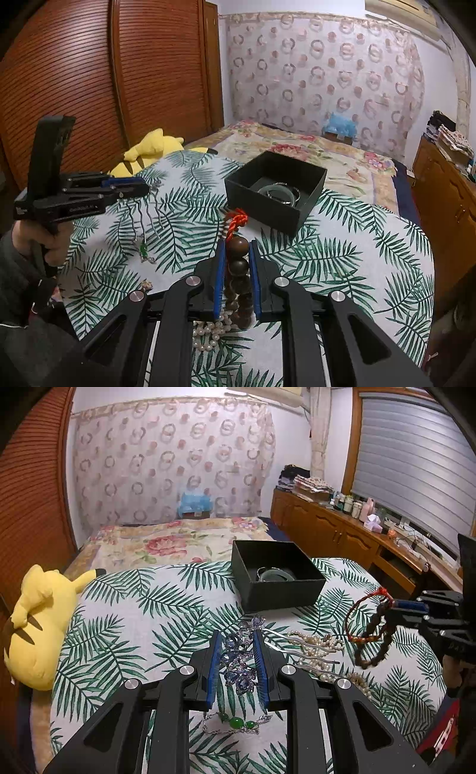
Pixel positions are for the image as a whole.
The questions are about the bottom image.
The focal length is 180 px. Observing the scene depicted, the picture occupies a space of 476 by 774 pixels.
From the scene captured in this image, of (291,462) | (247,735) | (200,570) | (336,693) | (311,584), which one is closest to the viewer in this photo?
(336,693)

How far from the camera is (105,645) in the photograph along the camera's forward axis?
0.632 feet

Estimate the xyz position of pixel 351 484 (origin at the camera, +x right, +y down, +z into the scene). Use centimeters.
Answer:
(122.3, -113.2, 146.4)

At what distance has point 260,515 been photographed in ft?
7.082

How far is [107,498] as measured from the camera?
1434 mm

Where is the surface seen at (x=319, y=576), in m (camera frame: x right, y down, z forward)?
(0.134, -0.021, 0.281)

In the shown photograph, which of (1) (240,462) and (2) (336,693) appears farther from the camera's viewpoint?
(1) (240,462)

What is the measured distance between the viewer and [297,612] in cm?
28.6

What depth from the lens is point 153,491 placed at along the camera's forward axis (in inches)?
63.86

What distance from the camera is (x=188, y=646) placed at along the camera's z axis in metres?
0.217

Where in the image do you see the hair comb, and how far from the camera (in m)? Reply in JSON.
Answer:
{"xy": [238, 661], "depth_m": 0.133}

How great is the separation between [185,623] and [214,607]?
5.1 centimetres

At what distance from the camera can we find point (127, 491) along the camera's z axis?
1491 mm

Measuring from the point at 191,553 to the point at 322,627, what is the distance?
2.753 ft

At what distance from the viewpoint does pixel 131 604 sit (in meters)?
0.257

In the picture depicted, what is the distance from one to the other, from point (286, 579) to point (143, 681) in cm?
27.8

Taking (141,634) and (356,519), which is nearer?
(141,634)

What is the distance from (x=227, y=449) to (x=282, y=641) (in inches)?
82.93
